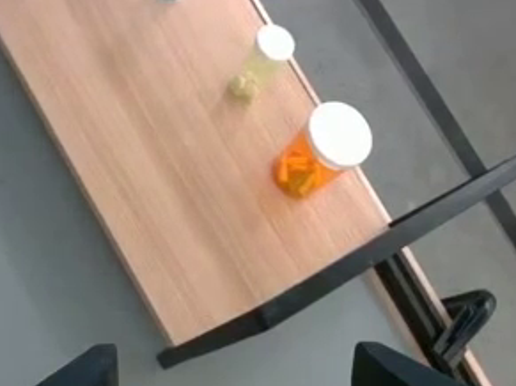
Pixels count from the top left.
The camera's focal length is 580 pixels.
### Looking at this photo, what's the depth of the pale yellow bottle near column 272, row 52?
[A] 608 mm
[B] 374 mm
[B] 374 mm

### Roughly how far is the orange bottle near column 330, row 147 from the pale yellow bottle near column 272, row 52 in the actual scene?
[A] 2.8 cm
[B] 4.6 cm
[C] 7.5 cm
[C] 7.5 cm

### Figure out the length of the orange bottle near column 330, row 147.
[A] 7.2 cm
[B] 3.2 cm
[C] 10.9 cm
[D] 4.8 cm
[A] 7.2 cm

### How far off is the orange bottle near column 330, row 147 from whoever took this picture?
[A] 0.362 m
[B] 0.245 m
[A] 0.362 m

